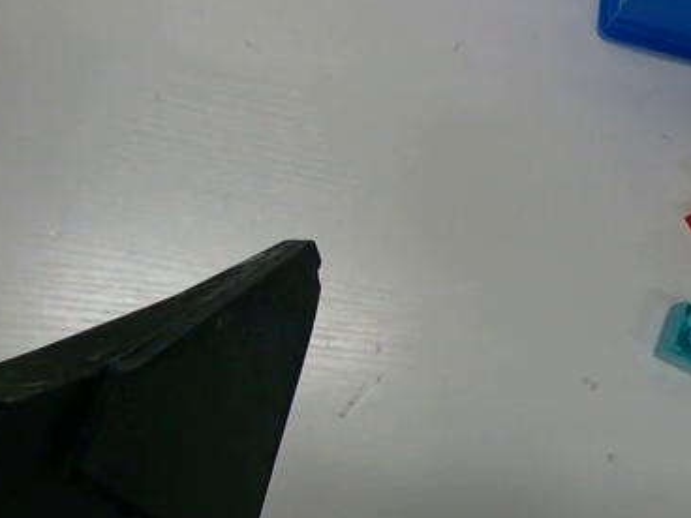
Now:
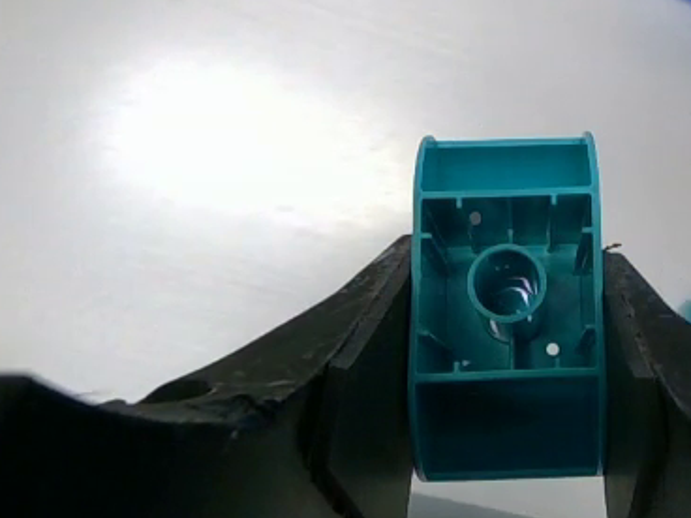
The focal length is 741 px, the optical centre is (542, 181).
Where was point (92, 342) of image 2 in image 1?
hidden
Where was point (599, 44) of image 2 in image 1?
[549, 92]
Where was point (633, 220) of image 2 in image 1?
[610, 243]
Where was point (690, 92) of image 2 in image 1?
[636, 124]
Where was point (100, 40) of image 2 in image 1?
[85, 149]
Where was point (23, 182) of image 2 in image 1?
[19, 295]
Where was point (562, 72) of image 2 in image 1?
[521, 121]
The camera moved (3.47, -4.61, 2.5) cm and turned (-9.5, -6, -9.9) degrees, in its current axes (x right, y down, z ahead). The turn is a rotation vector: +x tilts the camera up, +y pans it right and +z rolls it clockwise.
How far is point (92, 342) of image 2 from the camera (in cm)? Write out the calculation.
In image 1: hidden, so can't triangulate
Estimated depth: about 34.6 cm
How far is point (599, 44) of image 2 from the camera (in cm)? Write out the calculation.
In image 1: (549, 92)
Lens distortion: small
Without the rotation = (549, 92) rotated by (9.5, 6, 9.9) degrees = (655, -28)
Disparity in y = -28 - 44 = -72 px
Pixels from centre = -28 - 181 = -209 px
Depth = (focal length * move down - pixels from centre * move ahead) / disparity = (741 * (-4.61) - (-209) * 2.5) / (-72) = (-3416.01 - (-522.5)) / (-72) = -2893.51 / (-72) = 40.2 cm
